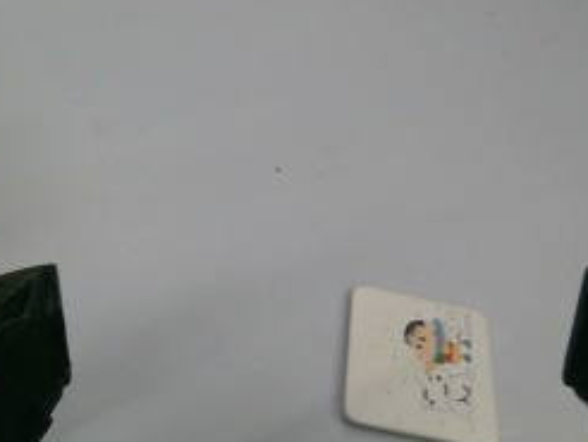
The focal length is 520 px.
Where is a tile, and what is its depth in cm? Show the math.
Position in the image: (421, 366)
Endpoints: (347, 354), (493, 380)
Size in the image = sqrt((493 - 347)^2 + (380 - 354)^2) = 148 px
True size ≈ 5.7 cm
Distance = focal length * true size / size in the image = 520 * 5.7 / 148 = 20.0 cm
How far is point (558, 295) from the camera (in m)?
0.232
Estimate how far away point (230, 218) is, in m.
0.218
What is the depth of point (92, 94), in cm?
24.2
